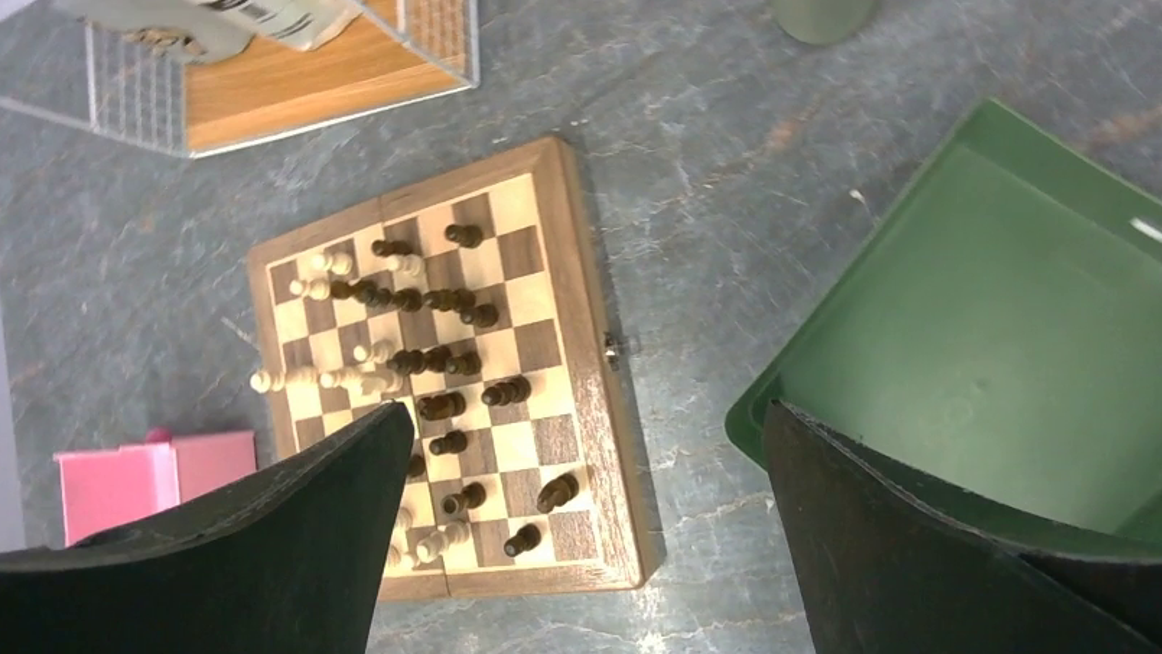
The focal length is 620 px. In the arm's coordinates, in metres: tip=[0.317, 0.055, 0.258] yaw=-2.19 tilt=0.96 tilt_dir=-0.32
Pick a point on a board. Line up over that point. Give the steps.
Board: pixel (547, 436)
Where the gripper would land: (749, 377)
Offset right in the image ≈ -0.123 m
Offset up in the image ≈ -0.037 m
Image right, in the arm's axes = (cos(yaw), sin(yaw)) = (cos(-2.19), sin(-2.19)) = (-0.580, -0.814)
Image up, in the arm's axes = (-sin(yaw), cos(yaw)) = (0.814, -0.580)
Move = offset right × image right + offset up × image up = -0.123 × (-0.580, -0.814) + (-0.037) × (0.814, -0.580) = (0.041, 0.122) m
Goal = tip + move = (0.317, 0.055) + (0.041, 0.122) = (0.358, 0.177) m
Distance to move = √(0.041² + 0.122²) = 0.129 m
Already lined up (within 0.02 m)? 0.129 ≥ 0.02, so no
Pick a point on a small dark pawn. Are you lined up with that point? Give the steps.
Small dark pawn: pixel (453, 442)
Where the gripper would land: (749, 377)
Offset right in the image ≈ -0.187 m
Offset up in the image ≈ -0.043 m
Image right, in the arm's axes = (cos(yaw), sin(yaw)) = (cos(-2.19), sin(-2.19)) = (-0.580, -0.814)
Image up, in the arm's axes = (-sin(yaw), cos(yaw)) = (0.814, -0.580)
Move = offset right × image right + offset up × image up = -0.187 × (-0.580, -0.814) + (-0.043) × (0.814, -0.580) = (0.073, 0.177) m
Goal = tip + move = (0.317, 0.055) + (0.073, 0.177) = (0.390, 0.232) m
Distance to move = √(0.073² + 0.177²) = 0.191 m
Lined up (within 0.02 m)? 0.191 ≥ 0.02, so no
